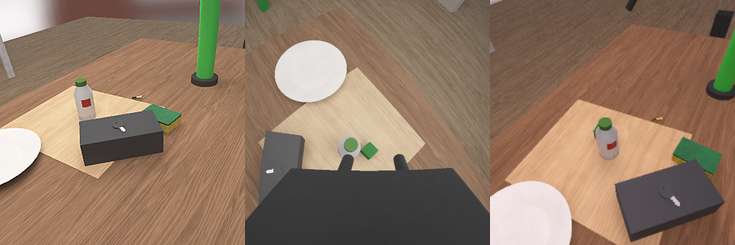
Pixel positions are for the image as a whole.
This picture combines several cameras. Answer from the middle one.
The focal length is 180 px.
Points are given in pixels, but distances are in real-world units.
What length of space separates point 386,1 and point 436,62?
0.973m

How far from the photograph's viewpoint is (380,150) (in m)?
0.506

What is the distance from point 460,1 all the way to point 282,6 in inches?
86.12

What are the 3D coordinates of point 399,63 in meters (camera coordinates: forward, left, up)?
(1.548, -0.285, 0.538)

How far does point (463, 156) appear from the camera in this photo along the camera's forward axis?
55.9 cm

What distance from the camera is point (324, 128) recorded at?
0.491 m

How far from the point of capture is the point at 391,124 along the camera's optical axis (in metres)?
0.534

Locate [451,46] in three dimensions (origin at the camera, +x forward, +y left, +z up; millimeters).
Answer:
(1786, -962, 892)

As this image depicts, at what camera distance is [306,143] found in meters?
0.470

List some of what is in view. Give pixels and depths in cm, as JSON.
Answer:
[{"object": "bottle", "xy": [348, 146], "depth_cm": 37.4}, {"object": "box", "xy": [280, 155], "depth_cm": 39.1}, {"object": "plate", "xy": [311, 71], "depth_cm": 52.5}, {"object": "block", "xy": [369, 151], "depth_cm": 46.6}]

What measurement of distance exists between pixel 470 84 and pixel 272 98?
186.5 cm

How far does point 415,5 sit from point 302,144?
223.7 cm

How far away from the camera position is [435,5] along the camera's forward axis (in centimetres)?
197.9

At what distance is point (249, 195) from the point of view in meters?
0.398

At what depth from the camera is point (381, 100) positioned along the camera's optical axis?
1.801ft
